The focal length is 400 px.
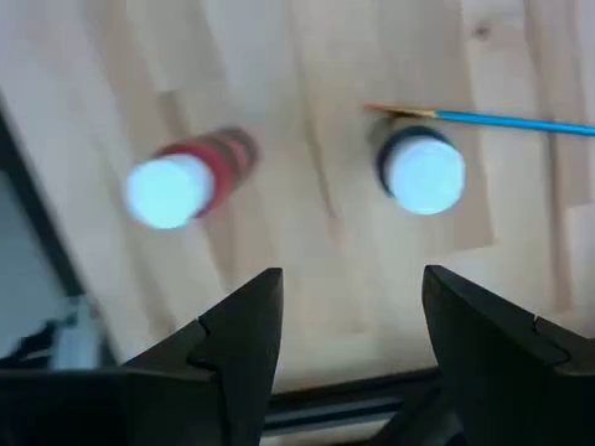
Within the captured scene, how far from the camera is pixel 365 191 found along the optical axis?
24.3 centimetres

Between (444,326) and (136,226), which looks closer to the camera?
(444,326)

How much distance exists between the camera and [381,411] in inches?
10.63

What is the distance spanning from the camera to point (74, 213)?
0.273 meters

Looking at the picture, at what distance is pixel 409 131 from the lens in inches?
6.69

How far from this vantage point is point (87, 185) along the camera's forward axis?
0.265m

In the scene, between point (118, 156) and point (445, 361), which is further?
point (118, 156)

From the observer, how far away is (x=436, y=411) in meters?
0.248

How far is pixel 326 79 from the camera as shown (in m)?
0.226

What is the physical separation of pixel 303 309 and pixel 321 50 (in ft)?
0.537

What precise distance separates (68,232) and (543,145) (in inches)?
11.98

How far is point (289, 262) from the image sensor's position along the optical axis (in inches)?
10.41

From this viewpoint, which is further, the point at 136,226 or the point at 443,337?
the point at 136,226

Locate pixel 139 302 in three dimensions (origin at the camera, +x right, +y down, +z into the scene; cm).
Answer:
(-11.0, 5.6, 28.9)

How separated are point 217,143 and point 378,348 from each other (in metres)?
0.177

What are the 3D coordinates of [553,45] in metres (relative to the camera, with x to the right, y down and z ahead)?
(0.138, -0.096, 0.205)

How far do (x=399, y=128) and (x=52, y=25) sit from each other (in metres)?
0.208
